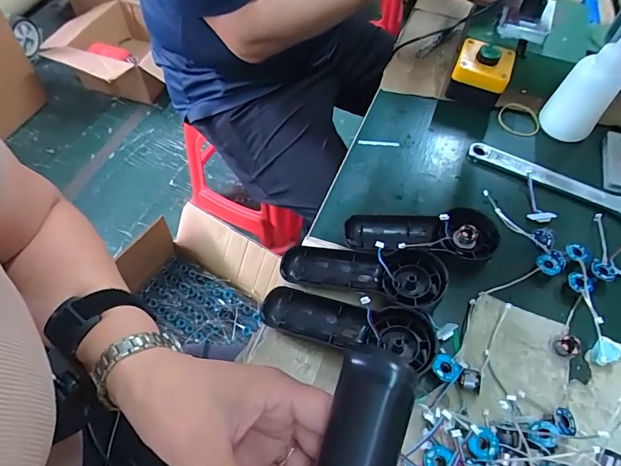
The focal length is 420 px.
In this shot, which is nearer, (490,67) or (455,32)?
(490,67)

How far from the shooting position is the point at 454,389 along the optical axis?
1.166 feet

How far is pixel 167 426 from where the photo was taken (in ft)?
0.710

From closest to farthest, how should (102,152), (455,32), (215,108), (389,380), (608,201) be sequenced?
(389,380) < (608,201) < (455,32) < (215,108) < (102,152)

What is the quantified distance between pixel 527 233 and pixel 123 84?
155.6 cm

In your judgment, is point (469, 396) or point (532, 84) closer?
point (469, 396)

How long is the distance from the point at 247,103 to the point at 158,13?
202mm

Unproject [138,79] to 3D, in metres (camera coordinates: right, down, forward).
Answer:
(-0.624, -0.558, 1.513)

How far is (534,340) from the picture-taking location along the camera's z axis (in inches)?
15.16

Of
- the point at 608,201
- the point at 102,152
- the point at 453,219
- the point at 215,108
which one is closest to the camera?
the point at 453,219

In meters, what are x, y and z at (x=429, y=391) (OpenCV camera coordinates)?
(0.102, 0.135, 0.354)

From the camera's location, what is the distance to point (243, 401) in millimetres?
229

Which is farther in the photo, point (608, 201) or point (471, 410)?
point (608, 201)

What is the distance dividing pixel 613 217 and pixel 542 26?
0.922 feet

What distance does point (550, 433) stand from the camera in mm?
330

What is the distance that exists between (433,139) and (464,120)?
6.4 centimetres

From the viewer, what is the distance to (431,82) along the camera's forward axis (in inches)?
23.46

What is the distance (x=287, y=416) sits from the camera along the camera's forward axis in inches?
9.38

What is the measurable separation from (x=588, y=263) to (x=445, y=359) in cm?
19.3

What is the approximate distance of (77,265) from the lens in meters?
0.310

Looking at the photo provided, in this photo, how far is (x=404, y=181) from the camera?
49.2cm

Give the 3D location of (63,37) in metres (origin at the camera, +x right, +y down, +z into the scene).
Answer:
(-0.978, -0.776, 1.649)

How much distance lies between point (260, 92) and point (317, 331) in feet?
1.745
